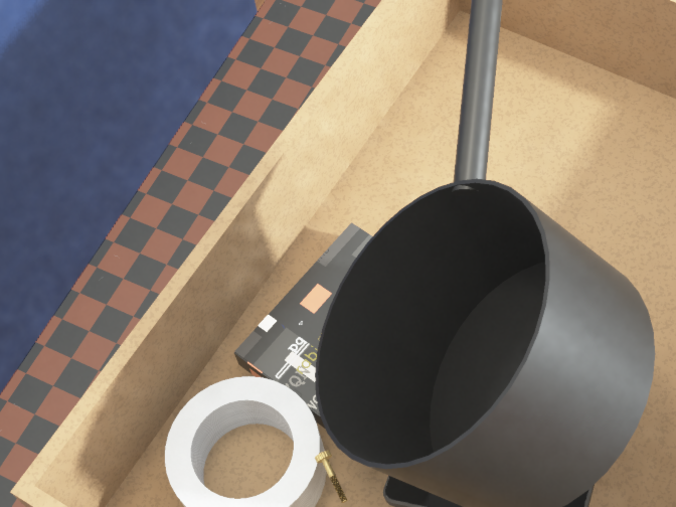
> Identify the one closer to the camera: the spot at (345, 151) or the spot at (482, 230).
the spot at (482, 230)
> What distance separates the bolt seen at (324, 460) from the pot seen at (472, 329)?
around 14.6 centimetres
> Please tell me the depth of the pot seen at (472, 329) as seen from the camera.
around 89.7 centimetres
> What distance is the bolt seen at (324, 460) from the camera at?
around 86.6 centimetres
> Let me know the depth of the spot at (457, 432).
around 86.2 centimetres
